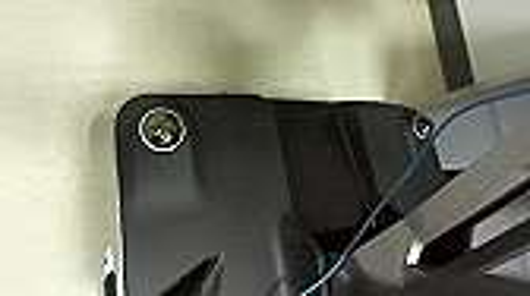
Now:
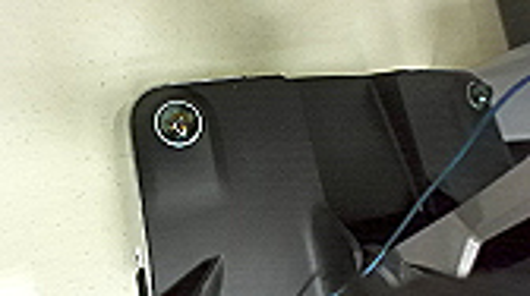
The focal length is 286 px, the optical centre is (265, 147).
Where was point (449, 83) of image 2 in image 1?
[399, 115]
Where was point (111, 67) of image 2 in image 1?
[86, 71]
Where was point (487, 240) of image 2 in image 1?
[428, 243]
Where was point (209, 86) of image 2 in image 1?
[193, 98]
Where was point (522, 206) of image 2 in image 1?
[452, 216]
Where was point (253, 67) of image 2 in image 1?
[228, 85]
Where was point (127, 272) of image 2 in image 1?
[83, 282]
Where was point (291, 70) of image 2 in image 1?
[263, 92]
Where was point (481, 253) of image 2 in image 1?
[423, 253]
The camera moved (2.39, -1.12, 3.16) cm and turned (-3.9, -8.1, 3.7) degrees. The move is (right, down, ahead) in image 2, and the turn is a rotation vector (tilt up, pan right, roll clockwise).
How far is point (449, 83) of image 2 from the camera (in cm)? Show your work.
In image 1: (399, 115)
Lens distortion: small
Corrected for the turn = (399, 115) rotated by (3.9, 8.1, -3.7) degrees = (451, 81)
Shift in x = 451 − 449 = 2 px, too small to triangulate
Depth by eye ≈ 53.0 cm
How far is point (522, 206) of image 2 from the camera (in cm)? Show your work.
In image 1: (452, 216)
Lens distortion: small
Corrected for the turn = (452, 216) rotated by (3.9, 8.1, -3.7) degrees = (517, 188)
Shift in y = 188 − 206 = -18 px
Pixels from centre = 188 − 147 = 41 px
Depth = (focal length × move down − pixels from centre × move ahead) ÷ shift = (286 × (-1.12) − 41 × 3.16) ÷ (-18) = (-320.32 − 129.56) ÷ (-18) = -449.88 ÷ (-18) = 25.0 cm
